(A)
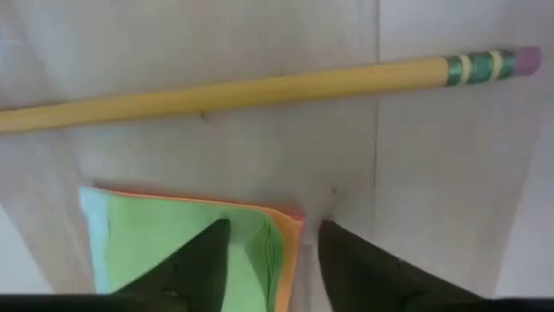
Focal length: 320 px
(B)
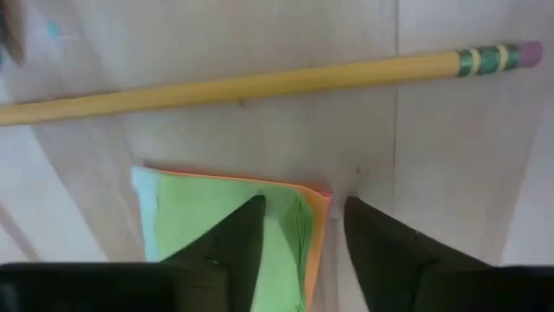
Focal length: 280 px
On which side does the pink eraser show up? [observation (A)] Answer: right
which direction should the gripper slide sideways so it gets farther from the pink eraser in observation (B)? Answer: left
